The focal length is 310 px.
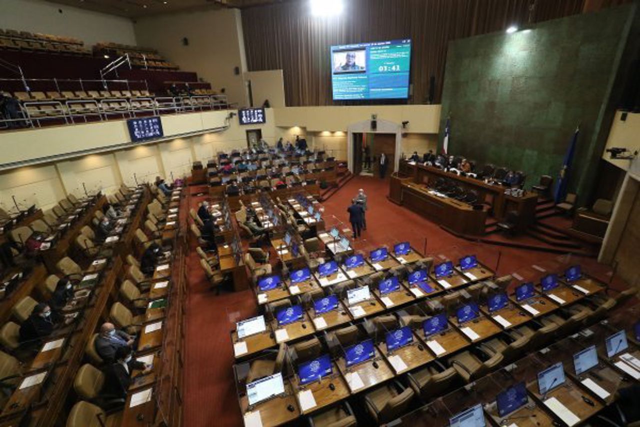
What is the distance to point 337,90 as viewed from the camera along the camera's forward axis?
62.4ft

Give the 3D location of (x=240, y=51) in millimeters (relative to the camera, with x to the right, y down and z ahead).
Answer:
(-5374, -10916, 21078)

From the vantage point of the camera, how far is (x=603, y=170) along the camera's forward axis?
402 inches

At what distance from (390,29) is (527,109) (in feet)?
29.6

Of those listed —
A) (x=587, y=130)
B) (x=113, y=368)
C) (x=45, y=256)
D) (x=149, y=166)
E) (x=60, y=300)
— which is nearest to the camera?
(x=113, y=368)

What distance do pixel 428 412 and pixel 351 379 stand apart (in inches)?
43.2

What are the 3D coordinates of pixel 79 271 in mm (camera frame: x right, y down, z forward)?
(-5977, 1427, 7766)

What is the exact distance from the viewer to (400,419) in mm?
4008

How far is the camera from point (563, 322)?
566 centimetres

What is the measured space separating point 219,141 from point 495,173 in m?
16.0

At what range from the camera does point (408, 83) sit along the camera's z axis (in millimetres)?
17016

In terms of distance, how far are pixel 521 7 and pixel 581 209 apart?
919 centimetres

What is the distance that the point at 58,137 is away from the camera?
11.1 m

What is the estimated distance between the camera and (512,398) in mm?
4090

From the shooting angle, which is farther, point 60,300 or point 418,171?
point 418,171

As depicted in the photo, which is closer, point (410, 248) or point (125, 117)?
point (410, 248)

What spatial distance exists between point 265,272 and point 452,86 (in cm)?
1362

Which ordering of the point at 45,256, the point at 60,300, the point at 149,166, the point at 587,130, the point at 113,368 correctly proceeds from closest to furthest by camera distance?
the point at 113,368
the point at 60,300
the point at 45,256
the point at 587,130
the point at 149,166

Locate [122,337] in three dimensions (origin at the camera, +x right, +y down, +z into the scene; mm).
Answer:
(-3395, 2129, 5371)

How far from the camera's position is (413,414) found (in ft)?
13.5

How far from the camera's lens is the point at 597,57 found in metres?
9.77

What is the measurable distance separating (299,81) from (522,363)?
1987 centimetres

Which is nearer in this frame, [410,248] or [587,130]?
[410,248]
